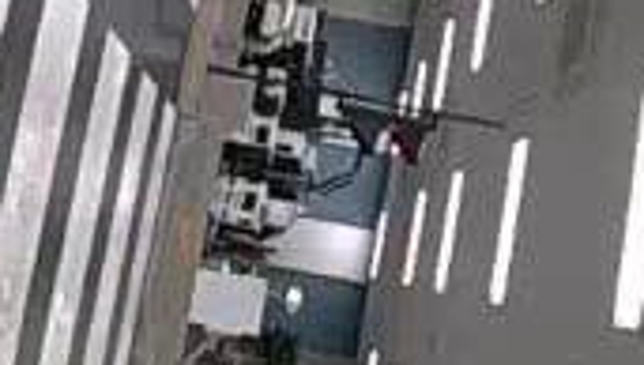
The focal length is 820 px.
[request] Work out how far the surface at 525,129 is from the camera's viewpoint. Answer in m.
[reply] 6.58m
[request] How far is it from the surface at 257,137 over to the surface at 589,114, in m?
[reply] 4.68m
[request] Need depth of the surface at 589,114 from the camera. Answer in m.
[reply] 5.24m
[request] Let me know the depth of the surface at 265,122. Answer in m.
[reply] 9.25m
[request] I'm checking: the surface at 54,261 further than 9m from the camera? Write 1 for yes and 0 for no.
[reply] 0
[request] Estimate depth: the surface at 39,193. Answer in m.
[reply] 3.34m
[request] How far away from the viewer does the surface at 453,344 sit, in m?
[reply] 7.67m
